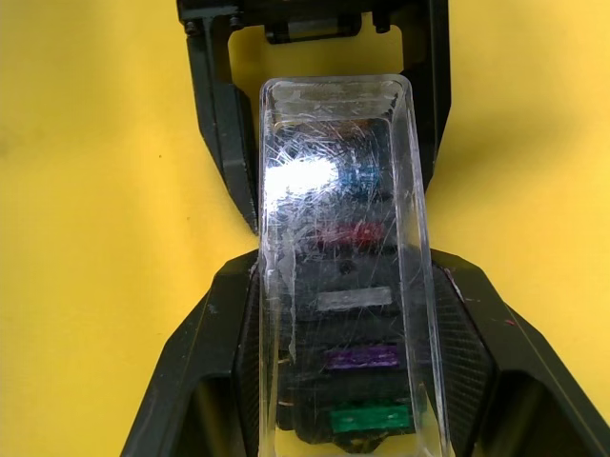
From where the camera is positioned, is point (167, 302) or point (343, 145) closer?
point (343, 145)

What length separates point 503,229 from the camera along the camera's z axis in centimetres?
12.4

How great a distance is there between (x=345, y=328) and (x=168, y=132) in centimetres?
9.3

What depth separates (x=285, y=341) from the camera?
8.3 cm

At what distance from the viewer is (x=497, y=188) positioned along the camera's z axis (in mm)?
125

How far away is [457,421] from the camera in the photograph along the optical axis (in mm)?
68

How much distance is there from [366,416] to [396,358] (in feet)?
0.05

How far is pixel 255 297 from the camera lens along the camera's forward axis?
0.263 ft

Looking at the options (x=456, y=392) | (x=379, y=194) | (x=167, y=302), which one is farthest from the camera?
(x=167, y=302)

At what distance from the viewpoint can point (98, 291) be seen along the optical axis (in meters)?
0.12

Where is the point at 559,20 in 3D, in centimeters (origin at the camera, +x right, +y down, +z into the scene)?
(9.8, -7.9, 14.2)

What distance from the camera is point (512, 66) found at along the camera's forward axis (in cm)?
13.5

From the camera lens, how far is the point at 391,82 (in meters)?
0.10

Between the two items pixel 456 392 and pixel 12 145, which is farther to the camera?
pixel 12 145

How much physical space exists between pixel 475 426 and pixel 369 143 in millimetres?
66

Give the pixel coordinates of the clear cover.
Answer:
(342, 257)

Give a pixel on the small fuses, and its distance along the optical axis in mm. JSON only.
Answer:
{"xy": [359, 359], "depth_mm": 82}

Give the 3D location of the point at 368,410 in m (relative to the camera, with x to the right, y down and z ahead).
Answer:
(0.014, 0.040, 0.080)

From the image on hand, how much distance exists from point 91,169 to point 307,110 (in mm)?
83
